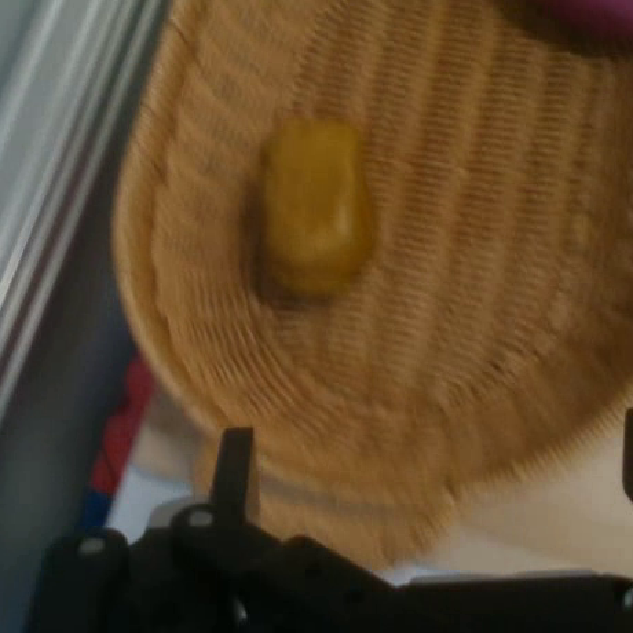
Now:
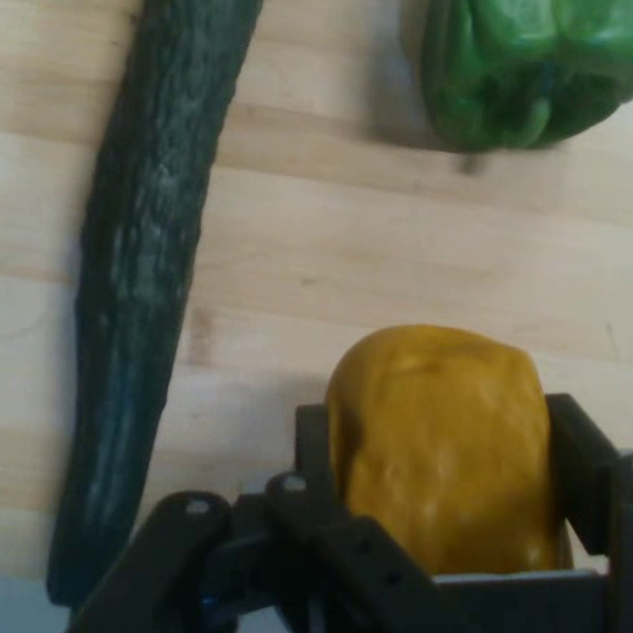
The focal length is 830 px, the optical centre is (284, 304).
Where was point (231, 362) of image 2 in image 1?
out of view
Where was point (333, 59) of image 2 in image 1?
out of view
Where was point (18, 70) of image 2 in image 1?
out of view
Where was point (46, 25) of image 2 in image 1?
out of view
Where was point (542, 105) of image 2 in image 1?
out of view
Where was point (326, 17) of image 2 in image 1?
out of view
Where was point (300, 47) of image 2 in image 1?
out of view
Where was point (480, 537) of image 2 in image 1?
out of view
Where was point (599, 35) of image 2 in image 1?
out of view
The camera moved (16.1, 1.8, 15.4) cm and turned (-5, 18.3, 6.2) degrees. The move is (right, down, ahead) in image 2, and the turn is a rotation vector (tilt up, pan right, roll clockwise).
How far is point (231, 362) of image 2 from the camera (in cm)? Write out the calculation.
In image 1: out of view, so can't triangulate
Depth ≈ 27.2 cm
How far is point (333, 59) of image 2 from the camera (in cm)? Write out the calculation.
In image 1: out of view, so can't triangulate
Depth ≈ 29.3 cm
